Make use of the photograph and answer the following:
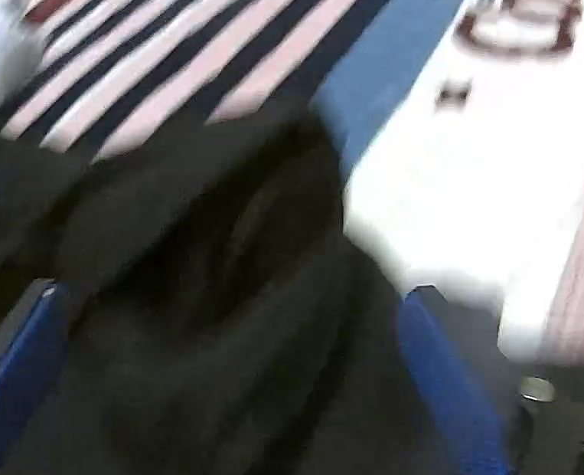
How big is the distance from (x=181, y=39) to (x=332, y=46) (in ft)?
0.524

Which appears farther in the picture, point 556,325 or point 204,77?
point 204,77

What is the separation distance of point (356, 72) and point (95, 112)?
239 mm

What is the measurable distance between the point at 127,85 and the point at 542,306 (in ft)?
1.275

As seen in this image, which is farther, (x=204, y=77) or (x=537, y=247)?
(x=204, y=77)

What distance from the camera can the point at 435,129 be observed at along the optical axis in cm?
31.5

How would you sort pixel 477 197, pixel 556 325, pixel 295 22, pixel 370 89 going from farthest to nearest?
pixel 295 22 > pixel 370 89 > pixel 477 197 > pixel 556 325

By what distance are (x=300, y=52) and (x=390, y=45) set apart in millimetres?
80

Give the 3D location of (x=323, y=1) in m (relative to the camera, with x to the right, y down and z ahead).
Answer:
(0.036, -0.230, 0.422)

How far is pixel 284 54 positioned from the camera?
1.276ft

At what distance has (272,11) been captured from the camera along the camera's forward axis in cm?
42.7

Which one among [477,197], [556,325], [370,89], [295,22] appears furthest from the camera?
[295,22]

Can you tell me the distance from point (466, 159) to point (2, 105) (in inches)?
18.33

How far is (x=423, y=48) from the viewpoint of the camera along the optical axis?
14.16 inches

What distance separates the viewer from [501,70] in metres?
0.328

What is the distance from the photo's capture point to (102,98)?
0.405 meters

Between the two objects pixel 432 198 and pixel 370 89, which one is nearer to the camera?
pixel 432 198

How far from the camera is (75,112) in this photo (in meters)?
0.402

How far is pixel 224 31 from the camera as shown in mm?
425

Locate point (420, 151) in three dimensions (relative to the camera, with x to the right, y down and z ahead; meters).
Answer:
(0.089, -0.056, 0.309)

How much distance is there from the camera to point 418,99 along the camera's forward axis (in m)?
0.332

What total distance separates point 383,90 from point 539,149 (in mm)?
128

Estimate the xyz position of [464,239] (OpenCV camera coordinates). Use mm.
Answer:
(104, 4, 271)
